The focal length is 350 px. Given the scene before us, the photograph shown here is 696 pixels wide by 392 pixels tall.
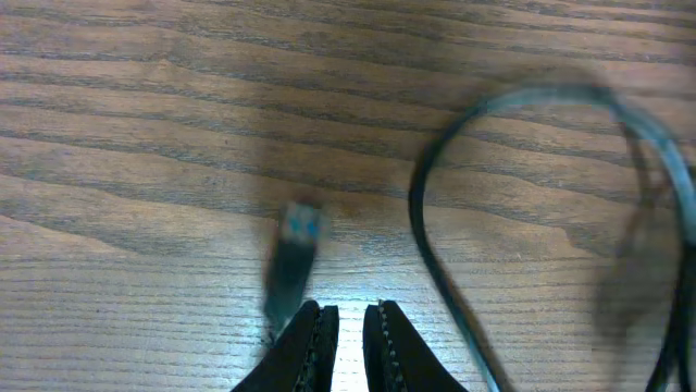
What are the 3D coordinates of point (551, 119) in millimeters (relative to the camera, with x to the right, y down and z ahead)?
(75, -29, 131)

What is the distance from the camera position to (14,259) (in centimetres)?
12.8

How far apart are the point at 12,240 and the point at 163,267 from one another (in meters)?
0.055

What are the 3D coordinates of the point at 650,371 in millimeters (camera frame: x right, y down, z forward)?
(122, 71, 143)

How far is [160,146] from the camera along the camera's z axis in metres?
0.127

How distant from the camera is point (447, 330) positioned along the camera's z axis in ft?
0.450

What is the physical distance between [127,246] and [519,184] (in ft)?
0.485

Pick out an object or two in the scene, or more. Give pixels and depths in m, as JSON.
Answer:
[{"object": "blurred plug", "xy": [296, 245], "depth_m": 0.132}]

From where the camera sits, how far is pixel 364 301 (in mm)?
135

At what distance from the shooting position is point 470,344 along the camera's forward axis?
13.8cm

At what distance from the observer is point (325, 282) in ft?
0.438

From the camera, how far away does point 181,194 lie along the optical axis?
0.128 meters

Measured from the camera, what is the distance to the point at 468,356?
0.455 ft

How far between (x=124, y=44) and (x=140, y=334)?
0.106 m

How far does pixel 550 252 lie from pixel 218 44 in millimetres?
146
